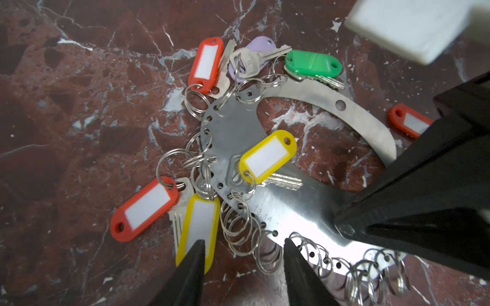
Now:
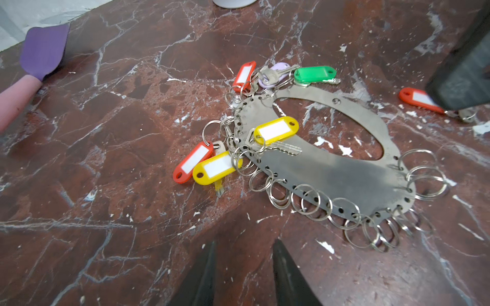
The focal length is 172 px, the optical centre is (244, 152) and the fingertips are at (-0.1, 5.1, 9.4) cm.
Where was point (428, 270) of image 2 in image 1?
out of view
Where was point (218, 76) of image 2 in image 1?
[149, 48]
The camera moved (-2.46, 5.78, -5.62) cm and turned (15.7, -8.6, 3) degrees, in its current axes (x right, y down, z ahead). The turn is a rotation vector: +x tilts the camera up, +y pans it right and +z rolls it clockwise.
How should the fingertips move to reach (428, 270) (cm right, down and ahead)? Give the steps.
In image 1: out of view, so can't triangulate
Estimated depth ~ 12.0 cm
Right of the camera ~ 12.9 cm
Down from the camera ~ 7.7 cm
From the fingertips = (right, down, depth) - fingertips = (12.9, 7.7, 12.0) - (-0.1, 5.1, 9.4) = (13.0, 2.6, 2.6) cm
Between the fingers? no
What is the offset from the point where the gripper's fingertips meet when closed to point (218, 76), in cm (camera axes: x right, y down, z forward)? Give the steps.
In image 1: (149, 48)
Lens distortion: small
Without the rotation = (149, 48) rotated by (-15.7, 8.6, -3) degrees = (185, 112)
Parallax in y = 112 - 76 = 36 px
Pixels from centre = 112 - 152 = -40 px
Depth = (focal length * move down - pixels from centre * move ahead) / parallax = (172 * 5.78 - (-40) * (-5.62)) / 36 = (994.16 - 224.8) / 36 = 769.36 / 36 = 21.4 cm
Right of the camera ~ -3.2 cm
Down from the camera ~ -8.8 cm
From the fingertips = (right, down, depth) - fingertips = (-3.2, -8.8, 21.4) - (-0.1, 5.1, 9.4) = (-3.1, -13.9, 12.0) cm
Between the fingers? no
